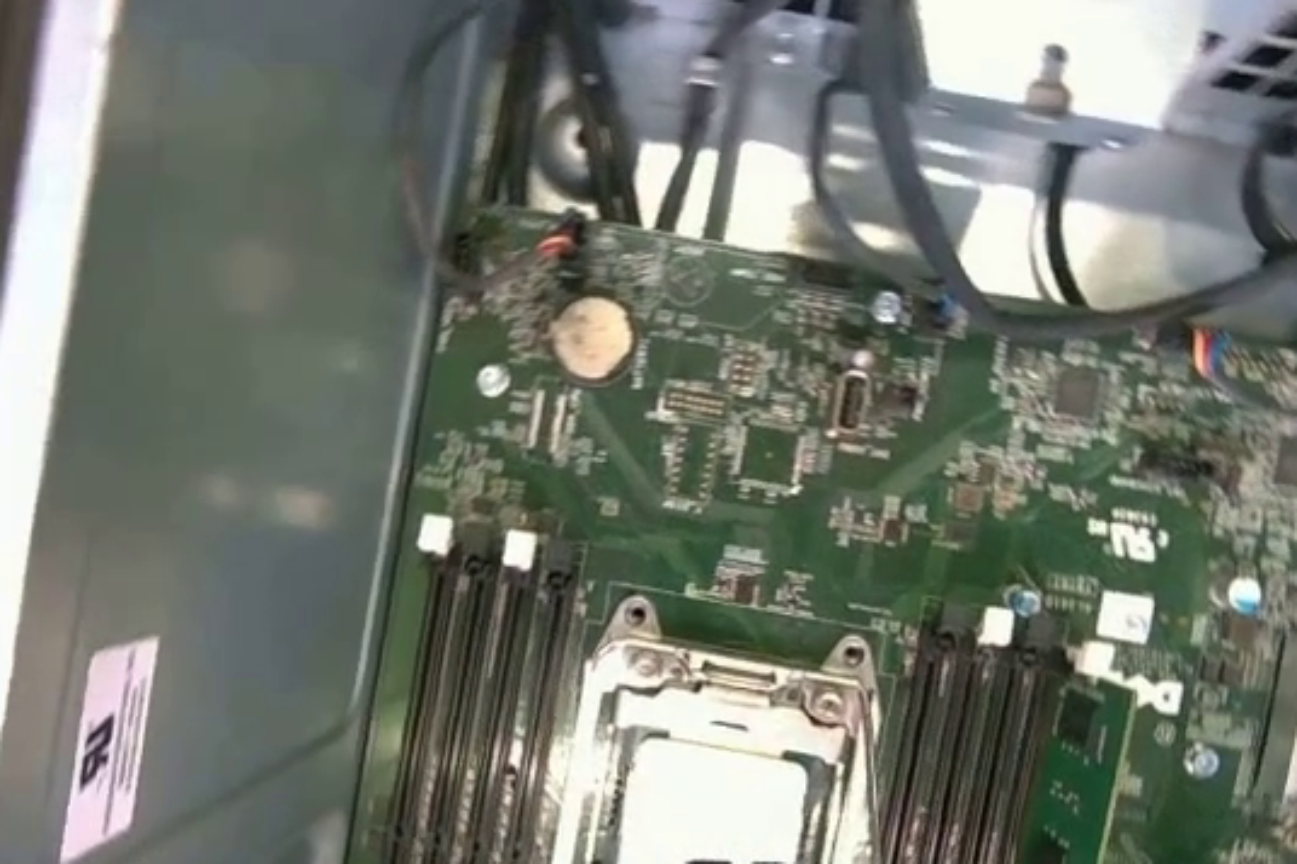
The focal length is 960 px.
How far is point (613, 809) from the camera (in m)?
0.243
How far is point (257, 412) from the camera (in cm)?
15.8
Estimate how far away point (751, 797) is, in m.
0.237
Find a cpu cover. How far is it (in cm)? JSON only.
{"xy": [727, 659], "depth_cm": 23.9}
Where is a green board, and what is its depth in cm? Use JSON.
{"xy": [763, 451], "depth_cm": 24.3}
